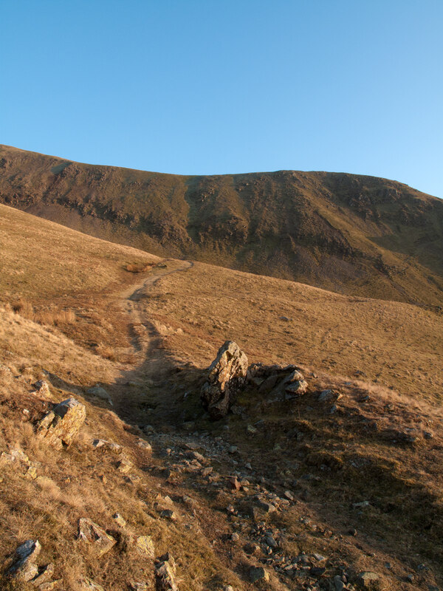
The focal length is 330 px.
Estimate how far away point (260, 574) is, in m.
5.73
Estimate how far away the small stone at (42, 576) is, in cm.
402.0
